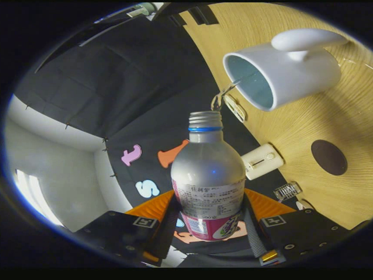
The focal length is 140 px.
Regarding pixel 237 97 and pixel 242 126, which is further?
pixel 242 126

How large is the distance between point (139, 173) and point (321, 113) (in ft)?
3.917

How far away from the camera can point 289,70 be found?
8.4cm

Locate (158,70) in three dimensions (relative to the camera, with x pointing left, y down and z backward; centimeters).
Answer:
(18.1, -46.2, -73.4)

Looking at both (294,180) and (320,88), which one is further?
(294,180)

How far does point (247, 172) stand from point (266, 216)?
19.27 inches

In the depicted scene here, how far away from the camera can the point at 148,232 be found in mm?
65

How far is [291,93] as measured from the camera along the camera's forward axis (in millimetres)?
97

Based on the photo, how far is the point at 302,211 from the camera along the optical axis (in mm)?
59

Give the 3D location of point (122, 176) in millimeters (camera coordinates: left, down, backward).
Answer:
(612, 384, -1192)

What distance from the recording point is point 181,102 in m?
1.060

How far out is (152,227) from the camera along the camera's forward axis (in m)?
0.070

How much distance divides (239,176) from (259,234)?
0.053 m

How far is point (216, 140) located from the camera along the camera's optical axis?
0.107m

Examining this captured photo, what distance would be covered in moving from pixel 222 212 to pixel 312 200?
0.524 m

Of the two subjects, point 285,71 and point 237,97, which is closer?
point 285,71

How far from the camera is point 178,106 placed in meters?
1.065
